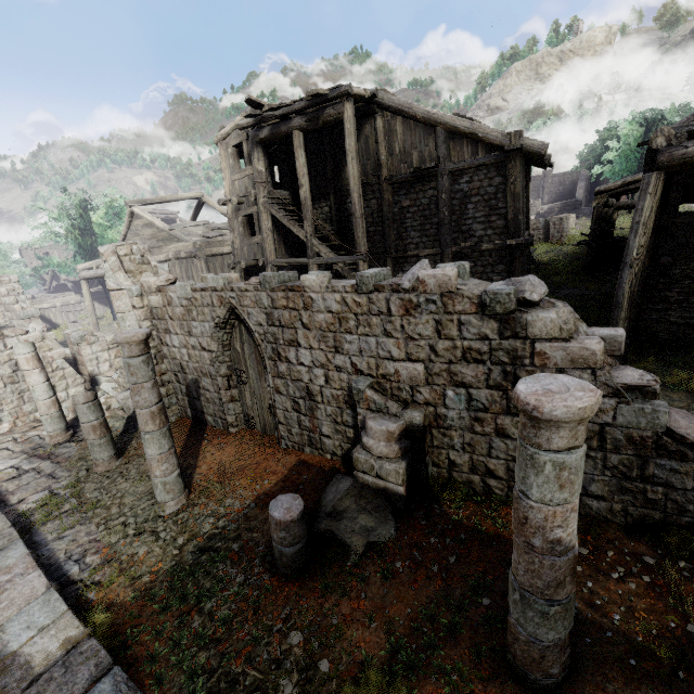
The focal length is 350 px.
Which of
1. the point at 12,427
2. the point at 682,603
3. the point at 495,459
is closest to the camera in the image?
the point at 682,603

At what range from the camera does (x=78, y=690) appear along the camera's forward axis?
4.23 meters

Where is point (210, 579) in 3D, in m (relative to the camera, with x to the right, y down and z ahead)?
(-2.20, 3.77, 5.62)

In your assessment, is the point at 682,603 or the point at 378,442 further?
the point at 378,442

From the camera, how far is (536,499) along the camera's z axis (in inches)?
116

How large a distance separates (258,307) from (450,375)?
459cm

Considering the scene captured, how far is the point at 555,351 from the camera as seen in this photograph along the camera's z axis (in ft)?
16.0

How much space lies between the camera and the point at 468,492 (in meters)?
6.31

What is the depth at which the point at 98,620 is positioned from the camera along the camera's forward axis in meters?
5.09

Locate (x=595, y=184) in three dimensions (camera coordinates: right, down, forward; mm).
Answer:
(38437, -25038, 53594)

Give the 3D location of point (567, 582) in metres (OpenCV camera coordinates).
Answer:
(1.97, 2.10, 3.10)

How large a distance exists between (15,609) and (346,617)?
5.08 m

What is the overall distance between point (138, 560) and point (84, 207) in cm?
3279

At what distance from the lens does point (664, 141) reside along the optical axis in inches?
309

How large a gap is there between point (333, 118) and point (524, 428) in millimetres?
12828

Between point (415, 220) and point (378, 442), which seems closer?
point (378, 442)

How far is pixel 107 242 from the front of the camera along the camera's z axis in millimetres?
30219

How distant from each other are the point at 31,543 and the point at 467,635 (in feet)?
27.4

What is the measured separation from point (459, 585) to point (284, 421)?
199 inches

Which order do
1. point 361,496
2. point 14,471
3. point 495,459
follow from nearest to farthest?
point 495,459 → point 361,496 → point 14,471

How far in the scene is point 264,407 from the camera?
9.28 metres

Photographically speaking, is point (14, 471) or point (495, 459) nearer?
point (495, 459)

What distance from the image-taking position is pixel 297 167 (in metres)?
13.4
